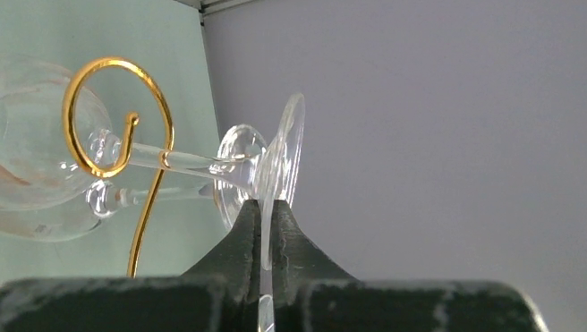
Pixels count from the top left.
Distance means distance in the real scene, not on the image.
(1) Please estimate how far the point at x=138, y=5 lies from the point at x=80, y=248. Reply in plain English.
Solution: My estimate is 426 millimetres.
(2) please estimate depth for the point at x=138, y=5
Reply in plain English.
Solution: About 662 millimetres.
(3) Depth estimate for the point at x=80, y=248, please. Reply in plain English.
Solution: That's 504 millimetres.
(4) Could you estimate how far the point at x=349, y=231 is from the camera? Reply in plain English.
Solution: I'd estimate 890 millimetres.
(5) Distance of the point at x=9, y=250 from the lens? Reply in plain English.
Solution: 415 millimetres or so.
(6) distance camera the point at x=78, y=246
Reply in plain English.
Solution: About 501 millimetres.
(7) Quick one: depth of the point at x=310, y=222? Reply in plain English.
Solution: Its depth is about 917 millimetres.
